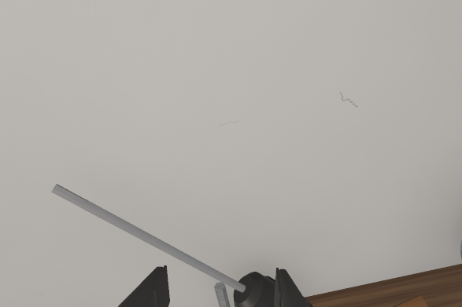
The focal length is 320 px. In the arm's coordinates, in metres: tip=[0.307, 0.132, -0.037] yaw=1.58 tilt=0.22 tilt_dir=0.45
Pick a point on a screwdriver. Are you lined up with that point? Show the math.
Screwdriver: at (246, 292)
Spot straight below the gripper: (221, 239)
Offset right in the picture ≈ 0.011 m
Offset up in the picture ≈ -0.016 m
Picture right, in the arm's axes = (cos(yaw), sin(yaw)) = (cos(1.58), sin(1.58)) = (-0.009, 1.000)
Picture up, in the arm's axes = (-sin(yaw), cos(yaw)) = (-1.000, -0.009)
Move = offset right × picture right + offset up × picture up = 0.011 × (-0.009, 1.000) + (-0.016) × (-1.000, -0.009) = (0.016, 0.011) m
Goal = tip + move = (0.307, 0.132) + (0.016, 0.011) = (0.323, 0.143) m
Length of the move = √(0.016² + 0.011²) = 0.019 m
Lined up (within 0.02 m)? 0.019 < 0.02, so yes
